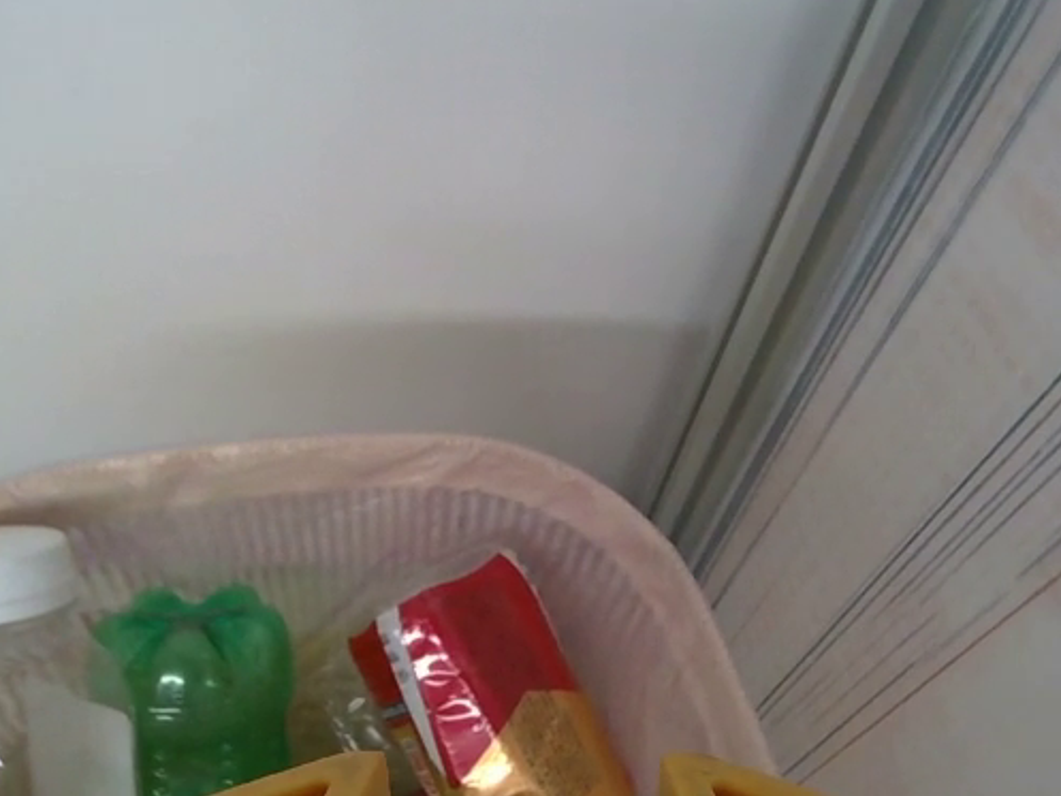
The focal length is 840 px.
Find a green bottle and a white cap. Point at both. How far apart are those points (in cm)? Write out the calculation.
Green bottle: pixel (208, 664), depth ≈ 24.6 cm
White cap: pixel (7, 572), depth ≈ 21.3 cm
Offset across the image ≈ 5.0 cm
Depth offset = 24.6 − 21.3 = 3.3 cm
Straight-line distance = √(offset across the image² + depth offset²) = √(5.0² + 3.3²) = 6.0 cm
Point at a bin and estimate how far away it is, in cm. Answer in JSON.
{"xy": [297, 519], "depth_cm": 28.3}
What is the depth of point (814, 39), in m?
0.36
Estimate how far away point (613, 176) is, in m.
0.41
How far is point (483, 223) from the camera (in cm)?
42.8
